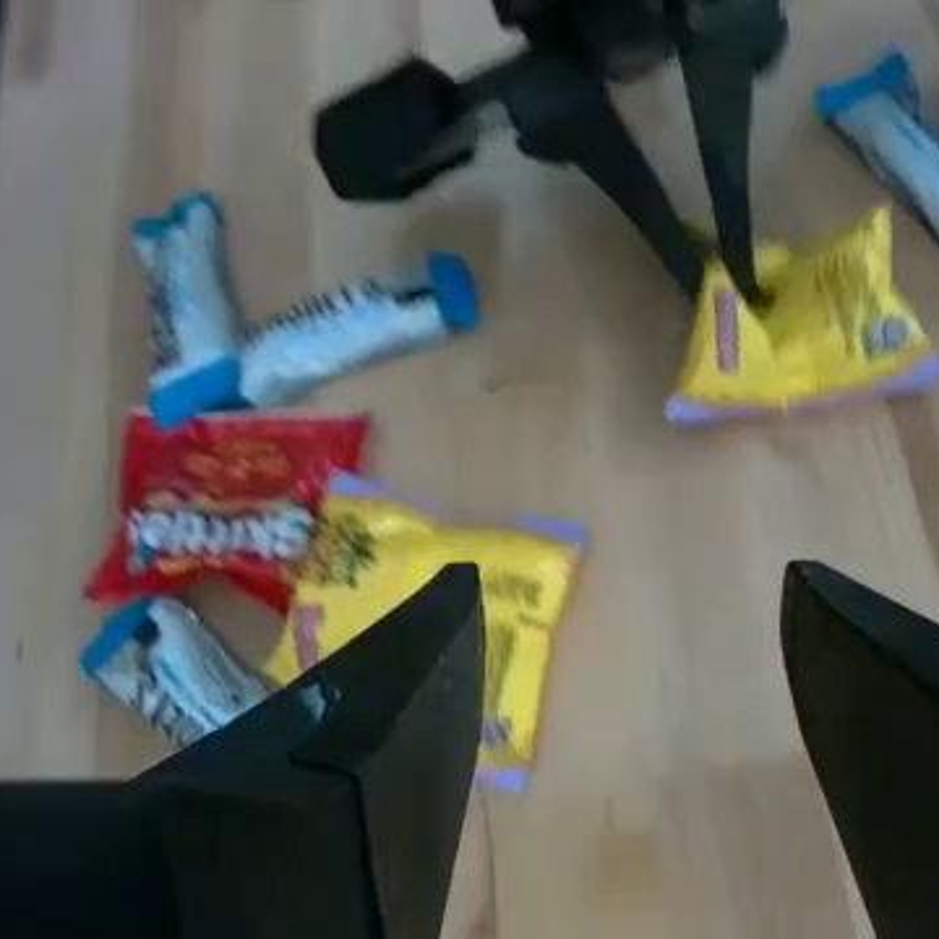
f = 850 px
Operator: The yellow candy at (835, 348) relative to the end effector axis, up/down, as seen from the wrist camera? (in centimeters)
Robot: up: 0.2 centimeters
Operator: Please report the left/right offset of the yellow candy at (835, 348) from the gripper. (in centimeters)
Robot: right: 6.3 centimeters
Operator: Right or left: which way to slide the gripper toward the red candy at (223, 481)?
Robot: left
Operator: Measured only along the gripper's pointing direction, how far away from the fingertips is the yellow candy at (835, 348)? (in centimeters)
Robot: 14.1 centimeters
